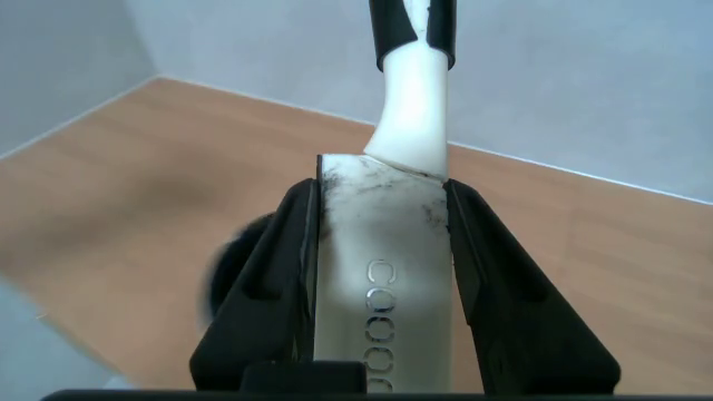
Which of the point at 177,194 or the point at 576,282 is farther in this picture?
the point at 177,194

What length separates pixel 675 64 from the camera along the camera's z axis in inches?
16.46

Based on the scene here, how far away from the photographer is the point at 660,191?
20.43 inches

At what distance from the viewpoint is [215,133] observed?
80.9 centimetres

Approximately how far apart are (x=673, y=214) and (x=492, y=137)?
0.267 m

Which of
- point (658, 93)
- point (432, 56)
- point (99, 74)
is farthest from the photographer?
point (99, 74)

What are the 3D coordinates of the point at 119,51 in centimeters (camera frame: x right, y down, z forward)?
(-58.8, -36.6, 90.9)

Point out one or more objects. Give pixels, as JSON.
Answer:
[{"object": "knife", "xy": [389, 291]}]

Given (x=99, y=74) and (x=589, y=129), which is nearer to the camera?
(x=589, y=129)

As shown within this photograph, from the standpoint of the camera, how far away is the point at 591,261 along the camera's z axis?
467 millimetres

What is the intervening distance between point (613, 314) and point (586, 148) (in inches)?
9.55

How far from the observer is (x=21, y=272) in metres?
0.560

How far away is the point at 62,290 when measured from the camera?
1.715ft

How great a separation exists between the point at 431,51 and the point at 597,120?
1.578 feet

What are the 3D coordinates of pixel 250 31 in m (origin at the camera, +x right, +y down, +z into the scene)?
(-0.211, -0.335, 0.734)

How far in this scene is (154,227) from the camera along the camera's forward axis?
599mm

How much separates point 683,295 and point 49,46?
1.202 m

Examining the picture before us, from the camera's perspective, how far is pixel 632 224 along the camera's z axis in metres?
0.503
